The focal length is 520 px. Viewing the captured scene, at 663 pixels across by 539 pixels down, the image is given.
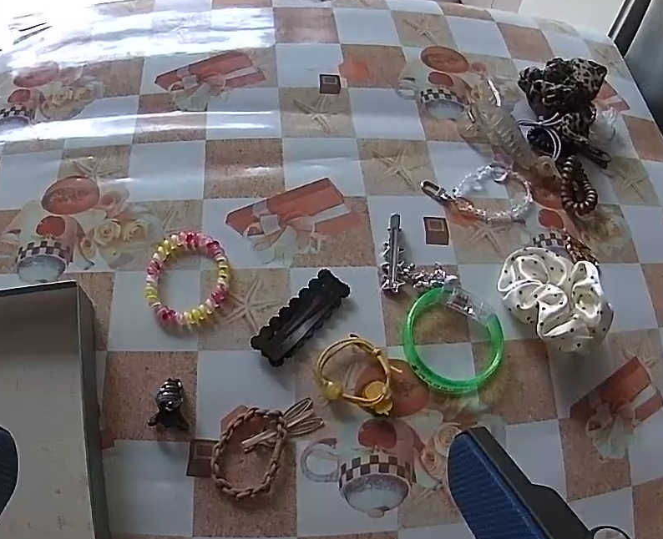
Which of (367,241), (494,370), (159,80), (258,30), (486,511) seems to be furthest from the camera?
(258,30)

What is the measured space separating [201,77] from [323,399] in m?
0.323

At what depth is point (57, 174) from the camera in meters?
0.402

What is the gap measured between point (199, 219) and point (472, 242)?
22.2cm

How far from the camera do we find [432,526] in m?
0.309

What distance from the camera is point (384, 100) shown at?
476mm

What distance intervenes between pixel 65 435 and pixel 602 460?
0.395m

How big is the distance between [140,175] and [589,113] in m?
0.442

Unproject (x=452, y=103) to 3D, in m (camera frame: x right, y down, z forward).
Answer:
(0.124, -0.163, 0.486)

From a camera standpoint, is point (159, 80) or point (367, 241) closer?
point (367, 241)

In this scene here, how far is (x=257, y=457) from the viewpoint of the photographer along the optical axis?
0.318 meters

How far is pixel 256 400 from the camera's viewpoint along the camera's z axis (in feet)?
1.101

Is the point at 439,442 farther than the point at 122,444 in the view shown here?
Yes

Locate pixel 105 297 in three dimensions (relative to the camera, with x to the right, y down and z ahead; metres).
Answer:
(-0.167, 0.021, 0.356)

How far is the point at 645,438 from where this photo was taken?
0.353 m

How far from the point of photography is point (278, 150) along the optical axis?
1.426ft

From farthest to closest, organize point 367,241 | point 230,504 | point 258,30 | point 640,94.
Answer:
point 640,94 > point 258,30 > point 367,241 > point 230,504

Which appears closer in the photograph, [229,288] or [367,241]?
[229,288]

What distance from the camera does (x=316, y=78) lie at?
1.564 feet

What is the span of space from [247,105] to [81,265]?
21.0 cm

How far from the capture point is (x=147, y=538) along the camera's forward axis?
0.283 m

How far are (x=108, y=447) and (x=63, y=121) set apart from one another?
31.1cm

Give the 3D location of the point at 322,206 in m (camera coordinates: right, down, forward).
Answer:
(-0.006, -0.050, 0.413)
